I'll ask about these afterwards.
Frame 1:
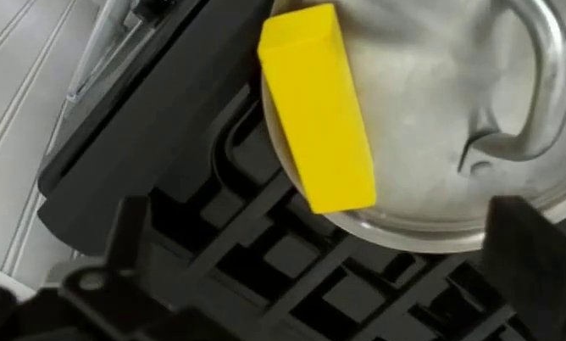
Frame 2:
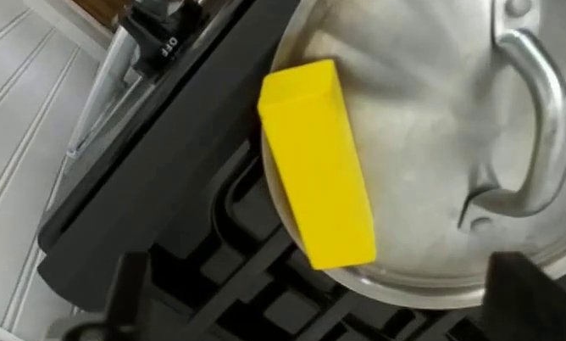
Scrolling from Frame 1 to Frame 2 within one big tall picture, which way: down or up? up
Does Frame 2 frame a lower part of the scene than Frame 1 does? no
